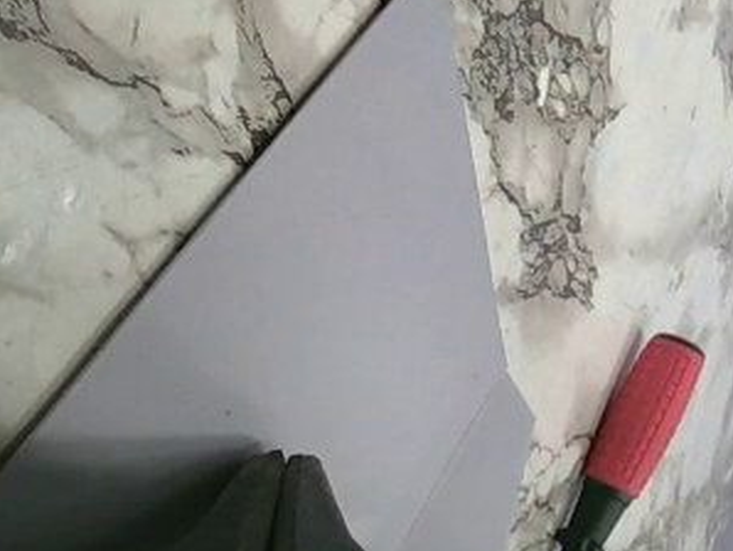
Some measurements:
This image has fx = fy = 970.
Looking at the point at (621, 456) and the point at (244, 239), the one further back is the point at (621, 456).
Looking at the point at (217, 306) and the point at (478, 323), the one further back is the point at (478, 323).
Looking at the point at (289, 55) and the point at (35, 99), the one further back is the point at (289, 55).
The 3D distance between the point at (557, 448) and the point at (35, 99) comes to 22.8 centimeters.
